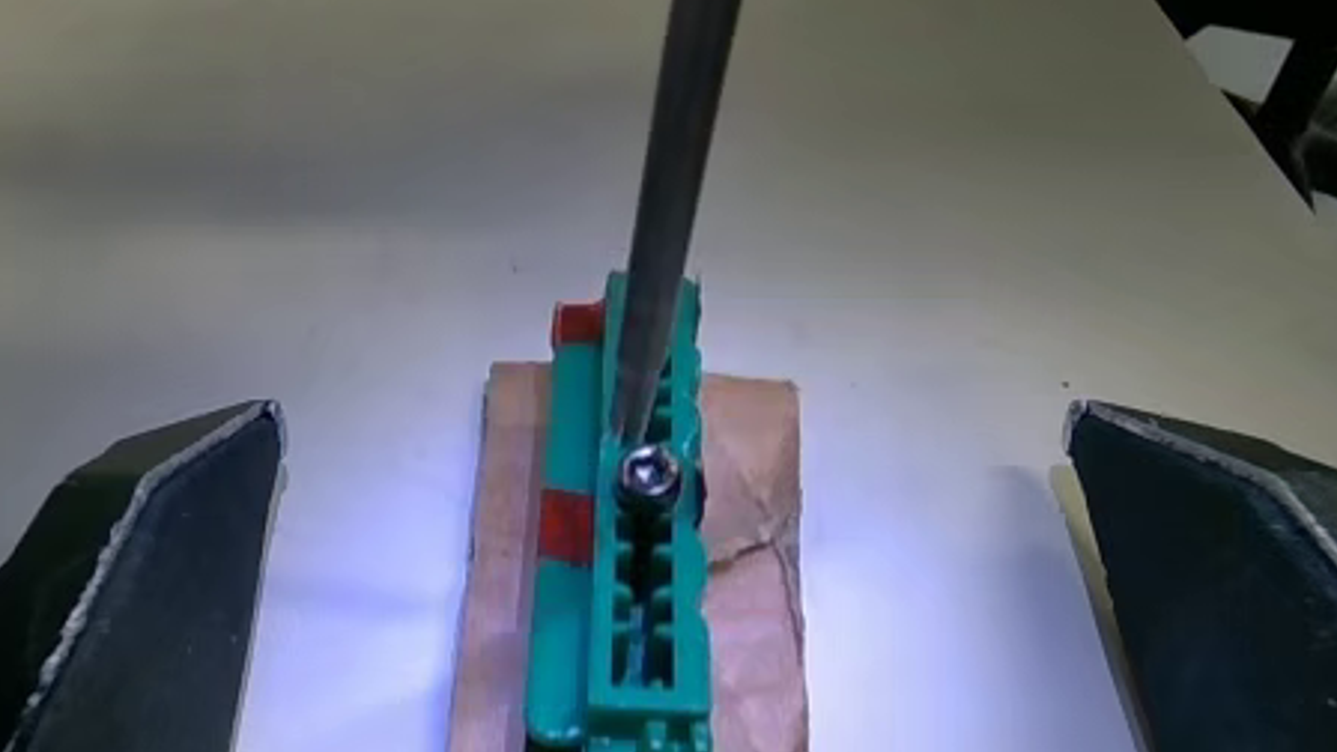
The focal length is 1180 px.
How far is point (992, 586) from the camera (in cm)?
10.7
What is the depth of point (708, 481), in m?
0.11
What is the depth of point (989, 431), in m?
0.12
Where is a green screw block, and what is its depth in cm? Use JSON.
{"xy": [619, 705], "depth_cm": 7.7}
